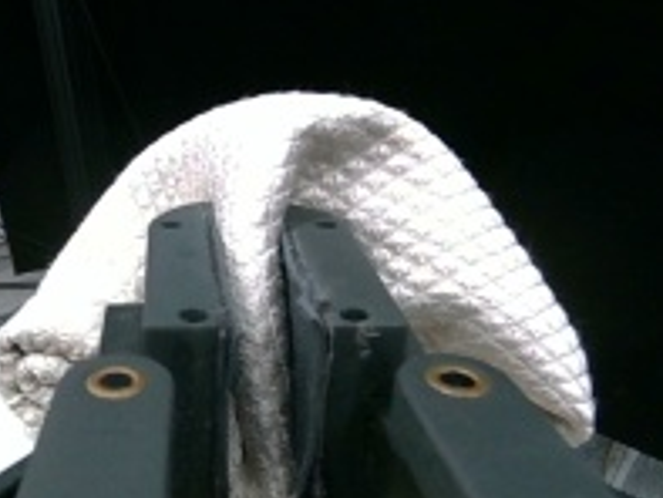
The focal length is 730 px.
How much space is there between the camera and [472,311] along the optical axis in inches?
4.06

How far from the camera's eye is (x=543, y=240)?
44.60 inches

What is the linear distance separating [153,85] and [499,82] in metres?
0.66

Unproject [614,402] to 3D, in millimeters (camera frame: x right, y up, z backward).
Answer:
(408, -225, -1194)

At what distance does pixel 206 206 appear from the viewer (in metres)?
0.11

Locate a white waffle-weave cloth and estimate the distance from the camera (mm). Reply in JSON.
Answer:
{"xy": [348, 193], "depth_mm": 114}

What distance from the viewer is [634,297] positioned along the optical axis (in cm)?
110.6

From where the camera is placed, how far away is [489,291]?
4.07 inches

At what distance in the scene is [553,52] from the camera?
1012 mm

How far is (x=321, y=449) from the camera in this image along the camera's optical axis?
0.08 m

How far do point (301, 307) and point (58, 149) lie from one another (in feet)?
5.03

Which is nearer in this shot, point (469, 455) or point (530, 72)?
point (469, 455)

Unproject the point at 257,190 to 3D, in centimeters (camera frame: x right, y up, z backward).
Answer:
(-1.1, 0.8, -10.4)

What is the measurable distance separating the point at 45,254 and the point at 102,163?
11.33 inches

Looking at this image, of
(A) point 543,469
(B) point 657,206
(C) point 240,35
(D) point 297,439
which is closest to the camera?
(A) point 543,469

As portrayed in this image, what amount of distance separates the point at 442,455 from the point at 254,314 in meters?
0.04

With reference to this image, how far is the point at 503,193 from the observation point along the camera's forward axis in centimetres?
113.0

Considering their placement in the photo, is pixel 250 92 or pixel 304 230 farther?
pixel 250 92
